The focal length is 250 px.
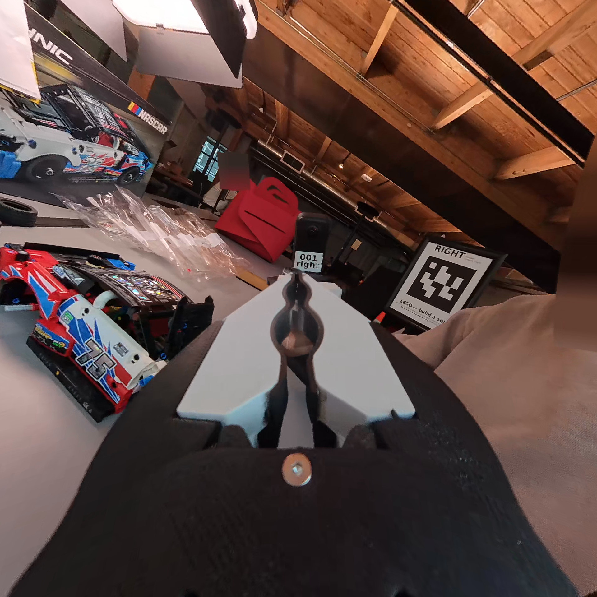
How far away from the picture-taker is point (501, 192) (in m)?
3.871

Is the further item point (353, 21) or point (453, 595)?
point (353, 21)

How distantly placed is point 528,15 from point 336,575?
375.4cm

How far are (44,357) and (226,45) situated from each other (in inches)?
19.53

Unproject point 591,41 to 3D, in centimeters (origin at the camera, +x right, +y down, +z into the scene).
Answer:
(240.3, -211.0, 205.4)

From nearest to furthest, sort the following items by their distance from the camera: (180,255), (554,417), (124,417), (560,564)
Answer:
1. (124,417)
2. (560,564)
3. (554,417)
4. (180,255)

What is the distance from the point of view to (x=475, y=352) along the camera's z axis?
32.8 cm

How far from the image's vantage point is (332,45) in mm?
3310

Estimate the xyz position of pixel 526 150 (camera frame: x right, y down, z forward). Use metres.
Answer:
(3.052, -1.977, 3.357)

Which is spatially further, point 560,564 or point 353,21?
point 353,21

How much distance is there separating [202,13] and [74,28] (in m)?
0.766

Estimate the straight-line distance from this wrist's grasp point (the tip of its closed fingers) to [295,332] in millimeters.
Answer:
131

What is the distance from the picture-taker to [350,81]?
3424mm

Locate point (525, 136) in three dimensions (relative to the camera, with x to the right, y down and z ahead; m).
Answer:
(2.875, -2.048, 3.175)

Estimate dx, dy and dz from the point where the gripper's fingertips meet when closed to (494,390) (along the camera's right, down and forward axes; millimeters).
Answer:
(213, 114, 119)

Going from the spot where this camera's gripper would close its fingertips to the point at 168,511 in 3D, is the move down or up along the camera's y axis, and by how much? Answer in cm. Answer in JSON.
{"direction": "down", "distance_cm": 5.2}

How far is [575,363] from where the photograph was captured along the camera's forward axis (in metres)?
0.235

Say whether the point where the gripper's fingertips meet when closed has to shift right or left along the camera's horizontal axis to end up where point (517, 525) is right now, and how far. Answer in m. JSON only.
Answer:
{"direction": "right", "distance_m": 0.041}

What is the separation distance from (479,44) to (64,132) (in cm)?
317.8

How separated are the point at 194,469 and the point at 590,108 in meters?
4.311

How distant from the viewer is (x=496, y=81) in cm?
226.5

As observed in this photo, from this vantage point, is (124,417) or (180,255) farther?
(180,255)

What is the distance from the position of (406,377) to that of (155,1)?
683 millimetres

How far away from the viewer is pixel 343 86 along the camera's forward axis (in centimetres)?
343.8

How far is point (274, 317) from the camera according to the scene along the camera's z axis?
0.098m

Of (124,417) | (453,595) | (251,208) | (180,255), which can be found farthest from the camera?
(251,208)

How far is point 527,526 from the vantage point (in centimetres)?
4.6
